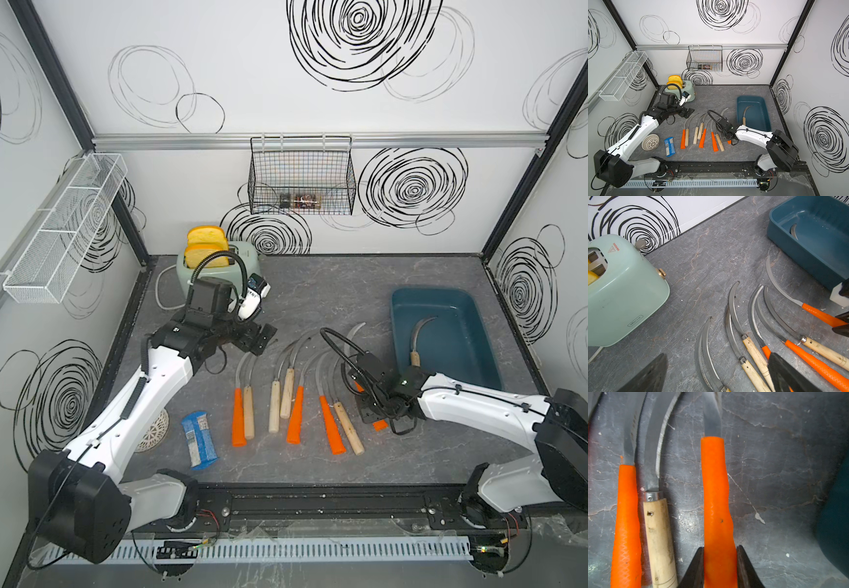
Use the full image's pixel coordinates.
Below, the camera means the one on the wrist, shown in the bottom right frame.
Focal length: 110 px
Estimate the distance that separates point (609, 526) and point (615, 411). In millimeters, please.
approx. 117 mm

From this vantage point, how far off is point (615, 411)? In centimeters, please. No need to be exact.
approx. 11 cm

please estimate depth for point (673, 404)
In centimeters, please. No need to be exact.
approx. 11 cm

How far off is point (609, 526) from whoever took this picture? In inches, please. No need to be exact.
approx. 5 in

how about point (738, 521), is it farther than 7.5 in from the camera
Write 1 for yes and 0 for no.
0

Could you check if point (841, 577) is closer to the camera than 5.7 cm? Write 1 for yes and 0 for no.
0

